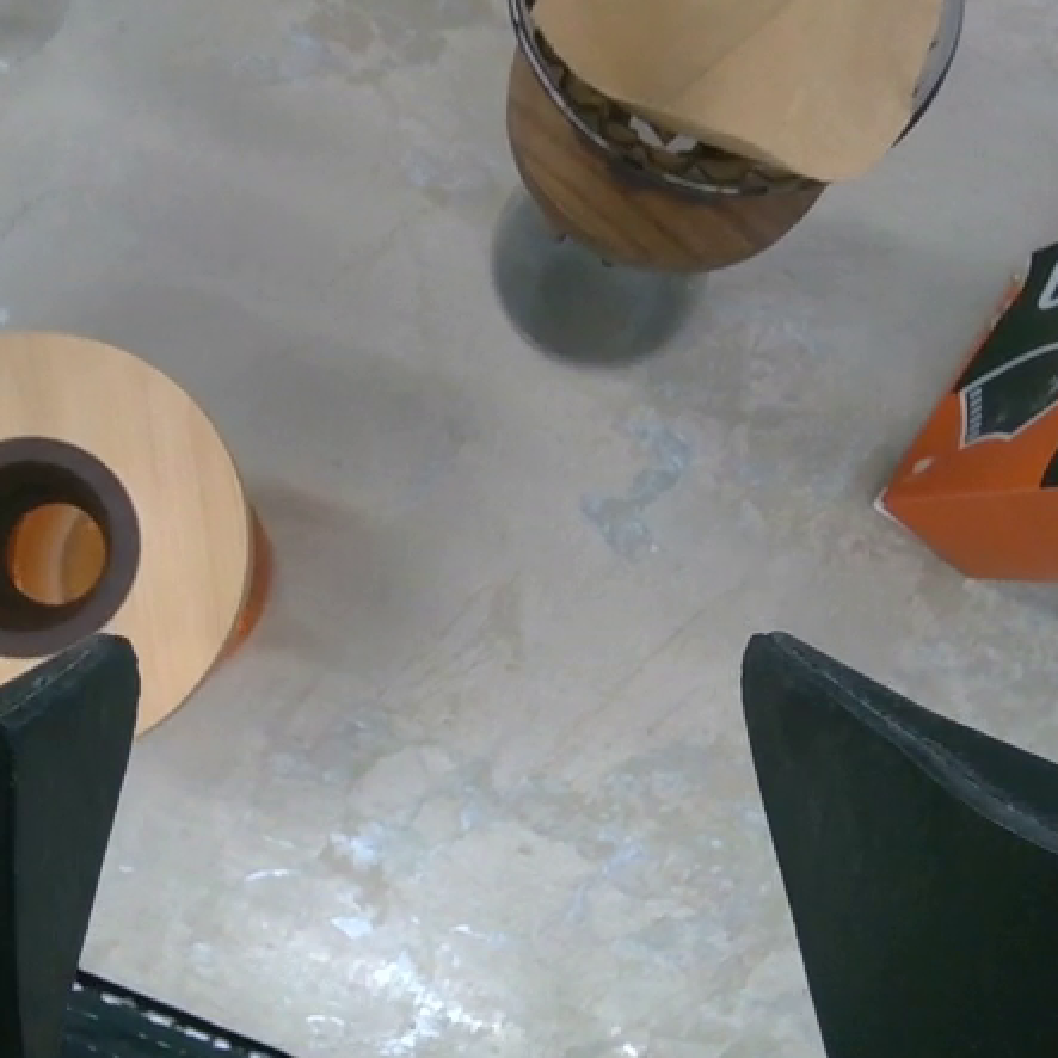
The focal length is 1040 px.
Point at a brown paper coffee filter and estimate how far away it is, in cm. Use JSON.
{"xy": [763, 53], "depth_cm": 22.4}
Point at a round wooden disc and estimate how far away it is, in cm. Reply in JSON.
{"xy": [32, 385], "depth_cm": 28.7}
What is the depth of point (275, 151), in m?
0.44
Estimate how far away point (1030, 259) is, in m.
0.44
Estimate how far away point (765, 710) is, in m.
0.14
